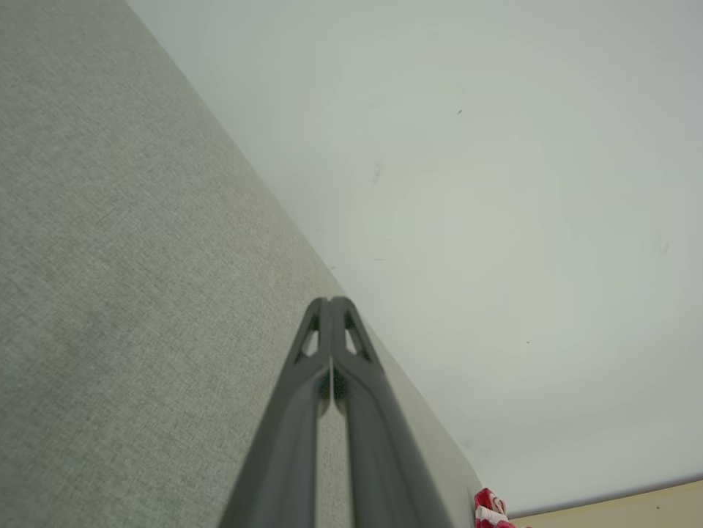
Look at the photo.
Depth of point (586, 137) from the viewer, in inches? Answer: Roughly 21.1 in from the viewpoint.
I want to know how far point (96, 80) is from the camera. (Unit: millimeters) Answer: That's 195 mm.
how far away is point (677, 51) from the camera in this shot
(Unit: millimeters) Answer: That's 462 mm.
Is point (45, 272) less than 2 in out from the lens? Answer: nope
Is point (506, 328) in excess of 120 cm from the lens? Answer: nope
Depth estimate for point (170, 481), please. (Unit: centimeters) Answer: About 13.9 cm.
